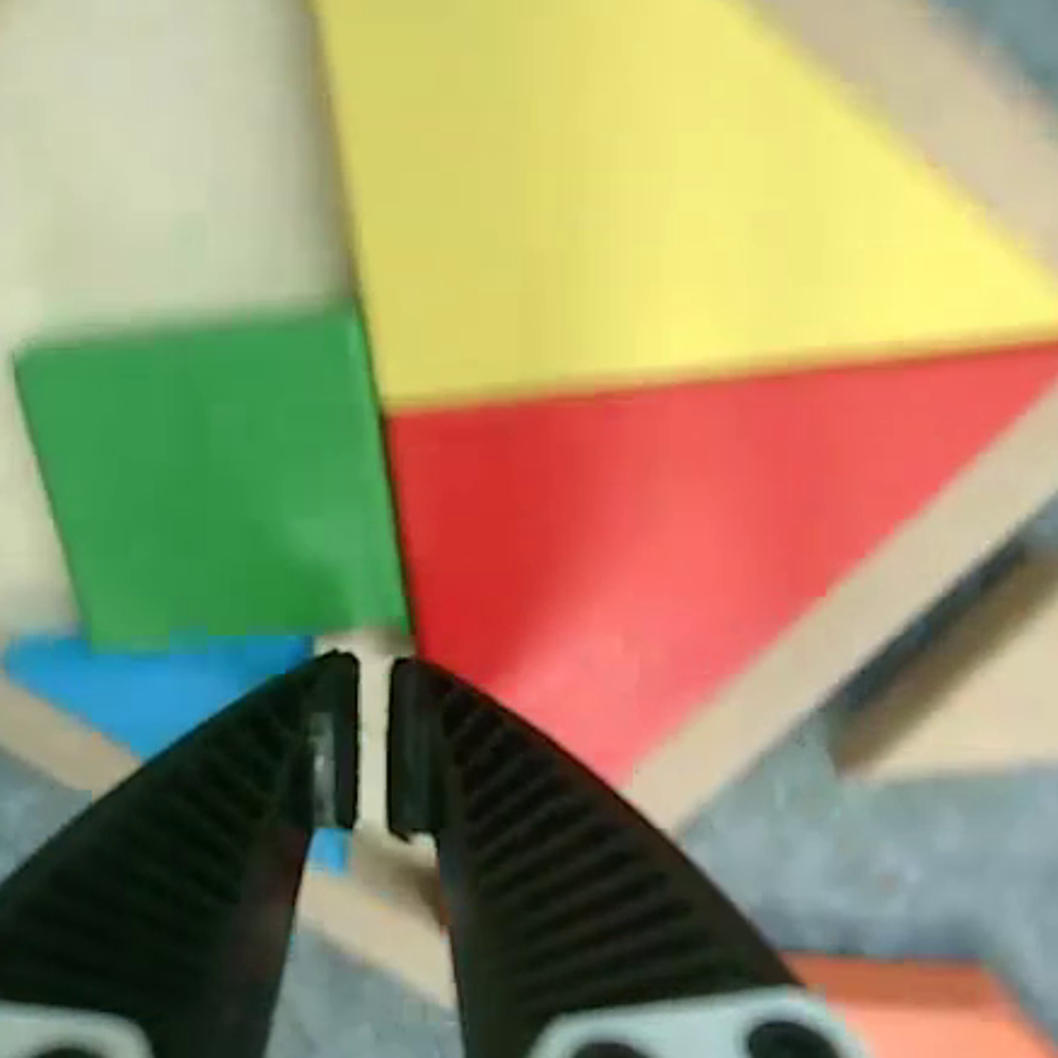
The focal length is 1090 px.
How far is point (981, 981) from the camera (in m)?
0.139
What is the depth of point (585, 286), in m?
0.098
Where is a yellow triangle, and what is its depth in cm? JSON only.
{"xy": [612, 184], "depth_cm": 9.5}
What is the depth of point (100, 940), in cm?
8.2
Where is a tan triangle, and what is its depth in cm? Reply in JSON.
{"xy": [1047, 675], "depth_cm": 11.4}
